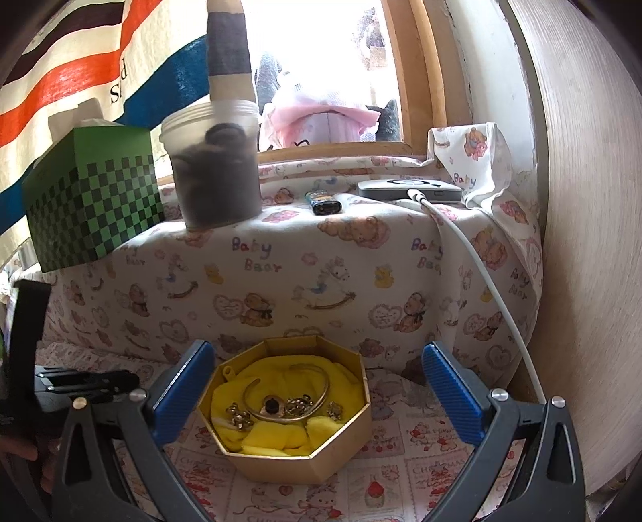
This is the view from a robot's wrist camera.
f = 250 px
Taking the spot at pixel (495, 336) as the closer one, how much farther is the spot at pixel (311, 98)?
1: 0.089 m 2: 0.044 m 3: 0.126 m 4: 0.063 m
1
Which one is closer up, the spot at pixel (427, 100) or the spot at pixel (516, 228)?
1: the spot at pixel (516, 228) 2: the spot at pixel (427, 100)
1
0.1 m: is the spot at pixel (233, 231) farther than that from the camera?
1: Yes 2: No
1
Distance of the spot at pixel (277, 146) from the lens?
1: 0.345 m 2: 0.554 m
1
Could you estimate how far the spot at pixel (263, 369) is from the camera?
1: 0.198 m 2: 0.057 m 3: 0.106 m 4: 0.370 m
1
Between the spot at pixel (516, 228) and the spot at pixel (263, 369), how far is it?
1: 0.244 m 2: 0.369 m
1
